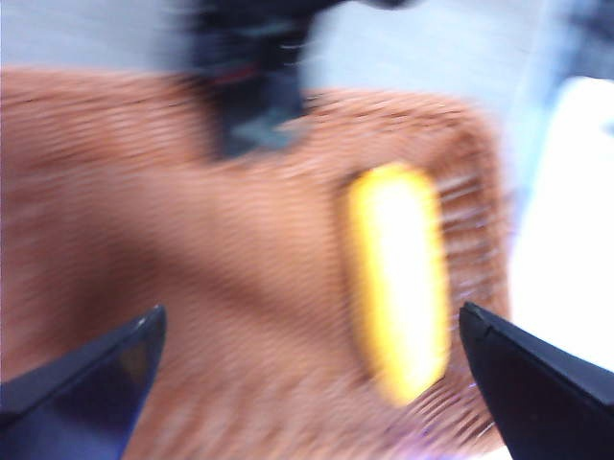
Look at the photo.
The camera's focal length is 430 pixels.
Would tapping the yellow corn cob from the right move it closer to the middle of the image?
yes
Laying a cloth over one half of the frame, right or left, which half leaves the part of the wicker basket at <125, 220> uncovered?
right
